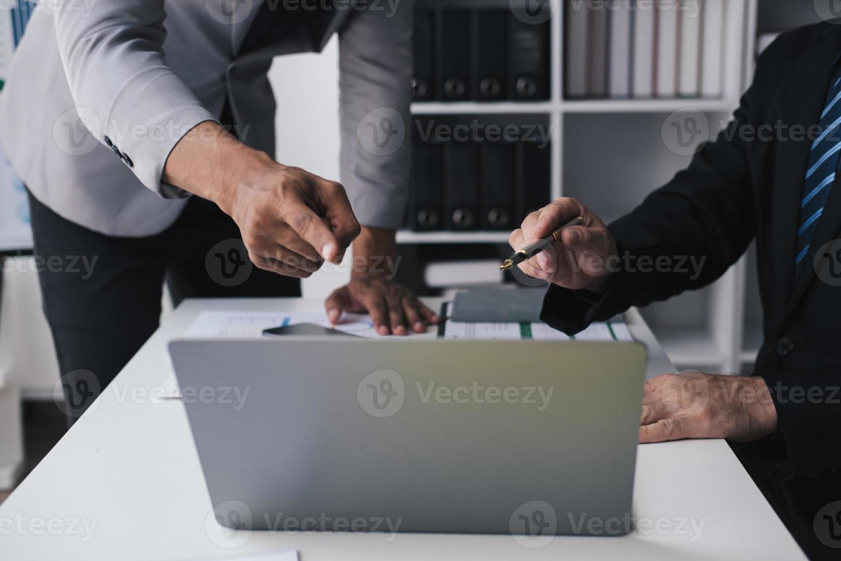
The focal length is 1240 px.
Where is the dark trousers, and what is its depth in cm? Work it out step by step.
Pixel: (133, 287)
Edge pixels: (47, 320), (241, 244)
Size in pixels = sqrt((241 - 47)**2 + (320 - 244)**2) = 208 px
Actual size ~ 24.0 cm
Distance = focal length * actual size / size in pixels = 1240 * 24.0 / 208 = 143.1 cm
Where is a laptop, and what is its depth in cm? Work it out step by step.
Pixel: (415, 433)
Edge pixels: (189, 419), (637, 440)
Size in pixels = sqrt((637 - 189)**2 + (440 - 419)**2) = 448 px
Actual size ~ 34.0 cm
Distance = focal length * actual size / size in pixels = 1240 * 34.0 / 448 = 94.1 cm
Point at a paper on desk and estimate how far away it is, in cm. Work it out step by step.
Pixel: (271, 320)
Edge pixels: (190, 326), (372, 323)
Size in pixels = sqrt((372 - 190)**2 + (326 - 323)**2) = 182 px
Actual size ~ 19.8 cm
Distance = focal length * actual size / size in pixels = 1240 * 19.8 / 182 = 134.9 cm
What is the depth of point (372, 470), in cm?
95.7
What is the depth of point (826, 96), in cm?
133.2
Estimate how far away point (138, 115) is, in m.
1.128
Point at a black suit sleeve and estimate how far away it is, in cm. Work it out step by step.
Pixel: (682, 220)
Edge pixels: (571, 334), (788, 34)
Size in pixels = sqrt((788 - 571)**2 + (334 - 34)**2) = 370 px
Actual size ~ 41.7 cm
Distance = focal length * actual size / size in pixels = 1240 * 41.7 / 370 = 139.8 cm
